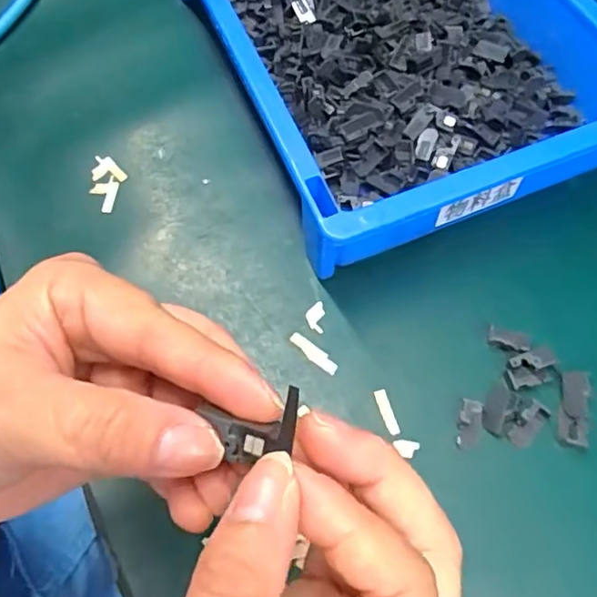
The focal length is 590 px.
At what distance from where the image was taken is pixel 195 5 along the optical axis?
1.414ft

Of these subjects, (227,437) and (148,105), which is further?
(148,105)

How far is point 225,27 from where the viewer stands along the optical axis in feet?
1.040

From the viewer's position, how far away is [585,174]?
34.3cm

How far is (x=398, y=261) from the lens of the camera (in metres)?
0.330

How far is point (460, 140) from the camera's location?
1.100ft

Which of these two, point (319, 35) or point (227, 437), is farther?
point (319, 35)

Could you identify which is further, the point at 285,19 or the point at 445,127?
the point at 285,19

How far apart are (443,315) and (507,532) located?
0.102 meters

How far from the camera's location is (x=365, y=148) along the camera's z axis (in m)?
0.323

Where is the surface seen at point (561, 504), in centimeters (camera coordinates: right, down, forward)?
(11.9, 9.1, 28.1)

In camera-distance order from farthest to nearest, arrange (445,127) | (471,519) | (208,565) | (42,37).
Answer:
(42,37)
(445,127)
(471,519)
(208,565)

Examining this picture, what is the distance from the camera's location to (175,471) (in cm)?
15.5

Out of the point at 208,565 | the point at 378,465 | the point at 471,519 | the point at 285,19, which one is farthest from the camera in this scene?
the point at 285,19

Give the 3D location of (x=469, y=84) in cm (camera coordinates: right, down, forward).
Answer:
(10.6, -13.4, 35.0)

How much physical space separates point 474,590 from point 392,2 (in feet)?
1.088

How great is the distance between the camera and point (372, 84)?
1.121 ft

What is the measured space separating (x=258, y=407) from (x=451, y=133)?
240mm

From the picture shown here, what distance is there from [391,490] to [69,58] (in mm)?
396

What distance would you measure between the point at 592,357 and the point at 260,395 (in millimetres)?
215

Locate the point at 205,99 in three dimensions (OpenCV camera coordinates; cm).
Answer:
(-6.5, -14.0, 39.5)

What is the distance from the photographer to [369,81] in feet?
1.119

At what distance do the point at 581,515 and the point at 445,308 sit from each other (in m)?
0.110
